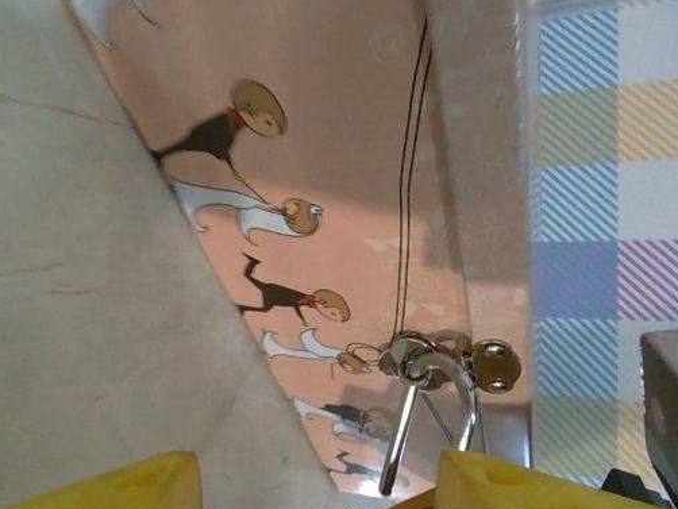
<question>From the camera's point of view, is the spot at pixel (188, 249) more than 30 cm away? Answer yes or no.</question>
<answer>no</answer>
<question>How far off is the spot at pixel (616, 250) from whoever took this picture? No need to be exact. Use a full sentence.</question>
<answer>Along the camera's viewing axis, the spot at pixel (616, 250) is 60 cm out.</answer>
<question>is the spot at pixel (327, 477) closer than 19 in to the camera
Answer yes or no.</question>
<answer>yes</answer>
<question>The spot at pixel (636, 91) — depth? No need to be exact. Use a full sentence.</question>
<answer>The camera is separated from the spot at pixel (636, 91) by 61 cm.</answer>
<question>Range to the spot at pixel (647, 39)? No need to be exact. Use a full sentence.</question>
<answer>The spot at pixel (647, 39) lies at roughly 61 cm from the camera.</answer>
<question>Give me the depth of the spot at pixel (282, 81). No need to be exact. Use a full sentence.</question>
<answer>The estimated depth of the spot at pixel (282, 81) from the camera is 10 cm.</answer>
